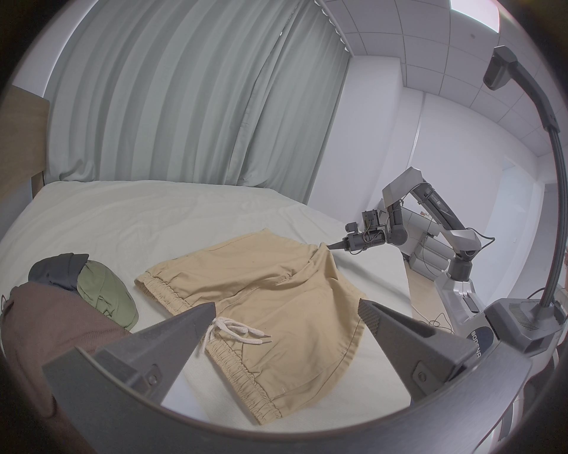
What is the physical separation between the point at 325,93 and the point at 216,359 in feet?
8.062

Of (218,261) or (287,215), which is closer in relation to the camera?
(218,261)

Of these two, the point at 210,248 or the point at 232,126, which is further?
the point at 232,126

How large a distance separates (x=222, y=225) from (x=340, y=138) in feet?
7.197

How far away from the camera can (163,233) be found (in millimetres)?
372

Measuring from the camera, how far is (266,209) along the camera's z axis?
35.61 inches

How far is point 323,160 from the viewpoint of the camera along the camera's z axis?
2120 millimetres

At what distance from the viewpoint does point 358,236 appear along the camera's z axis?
47.7cm

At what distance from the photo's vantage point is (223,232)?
499 millimetres

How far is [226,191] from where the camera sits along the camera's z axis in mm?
1052

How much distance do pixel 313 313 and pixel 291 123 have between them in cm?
175.2

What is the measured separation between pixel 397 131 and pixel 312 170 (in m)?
1.628

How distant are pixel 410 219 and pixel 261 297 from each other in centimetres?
269.9

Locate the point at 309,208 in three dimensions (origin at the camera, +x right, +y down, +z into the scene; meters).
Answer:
(0.231, -0.170, 1.367)

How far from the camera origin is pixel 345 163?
2035 mm

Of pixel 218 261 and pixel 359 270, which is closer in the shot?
pixel 218 261

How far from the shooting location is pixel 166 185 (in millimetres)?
796

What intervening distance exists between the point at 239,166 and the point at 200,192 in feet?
1.781

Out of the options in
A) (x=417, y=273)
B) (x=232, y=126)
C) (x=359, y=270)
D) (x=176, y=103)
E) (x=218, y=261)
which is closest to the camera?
(x=218, y=261)

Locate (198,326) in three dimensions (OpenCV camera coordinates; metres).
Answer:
(-0.048, 0.056, 0.070)

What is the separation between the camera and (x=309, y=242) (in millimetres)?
623

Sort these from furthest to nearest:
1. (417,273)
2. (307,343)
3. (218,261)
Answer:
1. (417,273)
2. (218,261)
3. (307,343)

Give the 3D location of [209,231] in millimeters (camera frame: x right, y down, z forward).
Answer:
(-243, 13, 473)
